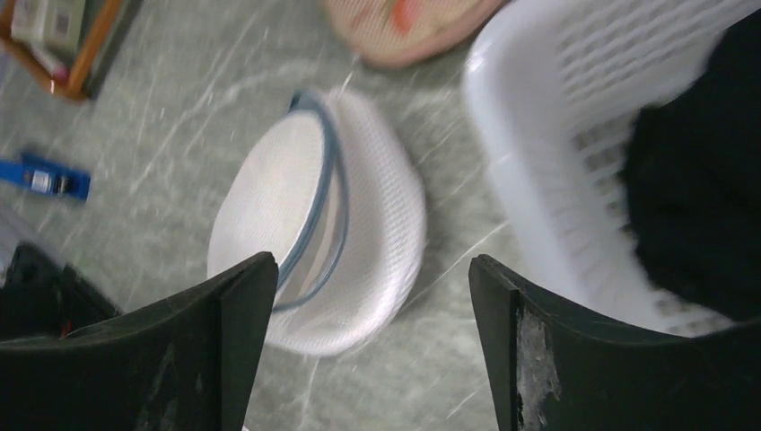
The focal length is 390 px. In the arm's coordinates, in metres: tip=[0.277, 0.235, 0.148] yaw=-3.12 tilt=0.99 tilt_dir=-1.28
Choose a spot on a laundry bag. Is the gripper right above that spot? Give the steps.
Laundry bag: pixel (323, 206)
Where the gripper would land: (456, 252)
Offset right in the picture ≈ -0.063 m
Offset up in the picture ≈ 0.029 m
Picture right, in the arm's axes = (cos(yaw), sin(yaw)) = (cos(-3.12), sin(-3.12)) = (-1.000, -0.022)
Picture up, in the arm's axes = (-sin(yaw), cos(yaw)) = (0.022, -1.000)
Move = offset right × picture right + offset up × picture up = -0.063 × (-1.000, -0.022) + 0.029 × (0.022, -1.000) = (0.064, -0.028) m
Goal = tip + move = (0.277, 0.235) + (0.064, -0.028) = (0.341, 0.207) m
Distance to move = √(0.064² + (-0.028)²) = 0.070 m
Lined up (within 0.02 m)? 0.070 ≥ 0.02, so no
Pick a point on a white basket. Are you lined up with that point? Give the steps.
White basket: pixel (574, 60)
Where the gripper would land: (456, 252)
Offset right in the picture ≈ 0.076 m
Offset up in the picture ≈ 0.093 m
Picture right, in the arm's axes = (cos(yaw), sin(yaw)) = (cos(-3.12), sin(-3.12)) = (-1.000, -0.022)
Picture up, in the arm's axes = (-sin(yaw), cos(yaw)) = (0.022, -1.000)
Move = offset right × picture right + offset up × picture up = 0.076 × (-1.000, -0.022) + 0.093 × (0.022, -1.000) = (-0.074, -0.095) m
Goal = tip + move = (0.277, 0.235) + (-0.074, -0.095) = (0.203, 0.140) m
Distance to move = √((-0.074)² + (-0.095)²) = 0.120 m
Lined up (within 0.02 m)? 0.120 ≥ 0.02, so no
